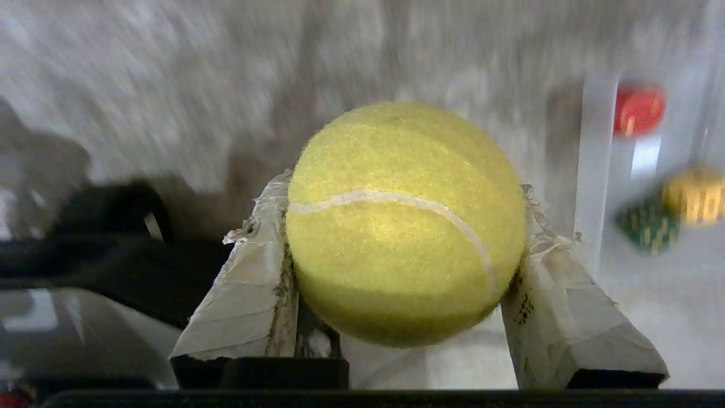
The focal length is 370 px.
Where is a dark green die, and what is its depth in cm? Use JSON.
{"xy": [648, 222], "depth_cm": 45.1}
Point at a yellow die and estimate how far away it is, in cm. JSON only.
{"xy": [693, 193], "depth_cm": 43.1}
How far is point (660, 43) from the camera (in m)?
0.405
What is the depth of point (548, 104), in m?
0.437
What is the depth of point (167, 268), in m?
0.323
